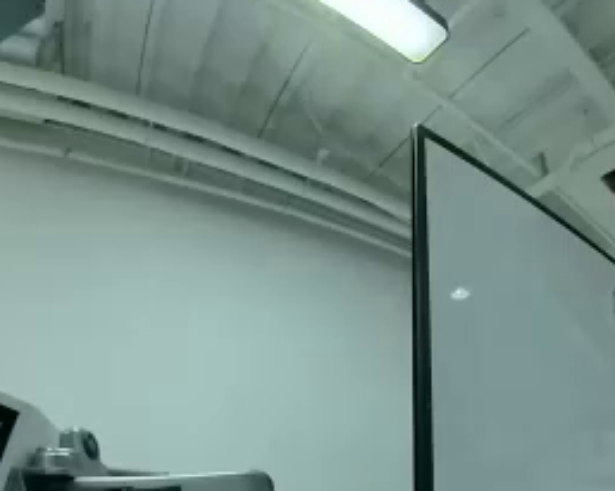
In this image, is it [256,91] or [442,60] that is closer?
[442,60]

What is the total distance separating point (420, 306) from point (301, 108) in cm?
182.7

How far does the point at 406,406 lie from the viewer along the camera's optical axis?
86.42 inches

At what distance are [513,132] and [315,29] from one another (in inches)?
46.14

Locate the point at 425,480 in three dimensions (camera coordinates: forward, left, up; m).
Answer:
(0.318, -0.117, -0.252)

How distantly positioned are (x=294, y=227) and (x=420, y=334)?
2163 mm

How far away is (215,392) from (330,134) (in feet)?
5.175

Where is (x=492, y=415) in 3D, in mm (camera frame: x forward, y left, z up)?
(391, -237, -220)

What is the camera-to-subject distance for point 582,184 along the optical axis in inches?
69.00

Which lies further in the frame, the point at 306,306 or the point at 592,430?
the point at 306,306

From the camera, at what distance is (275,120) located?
2.150 metres

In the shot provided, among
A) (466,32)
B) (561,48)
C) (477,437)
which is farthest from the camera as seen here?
(466,32)

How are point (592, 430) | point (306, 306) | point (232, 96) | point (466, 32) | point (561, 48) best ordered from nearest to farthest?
point (592, 430)
point (561, 48)
point (466, 32)
point (232, 96)
point (306, 306)

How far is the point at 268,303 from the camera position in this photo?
7.341ft

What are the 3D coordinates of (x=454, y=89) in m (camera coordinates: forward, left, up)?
(1.747, -0.693, 0.830)

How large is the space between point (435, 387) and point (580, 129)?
208.9 cm

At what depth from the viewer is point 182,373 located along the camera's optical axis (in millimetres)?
1905

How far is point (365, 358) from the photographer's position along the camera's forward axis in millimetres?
2275

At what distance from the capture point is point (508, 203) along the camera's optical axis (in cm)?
63.2

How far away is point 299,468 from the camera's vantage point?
1824 millimetres

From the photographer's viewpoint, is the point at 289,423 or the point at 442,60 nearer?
the point at 442,60

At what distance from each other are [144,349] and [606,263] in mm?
2087

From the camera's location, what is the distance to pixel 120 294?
78.35 inches
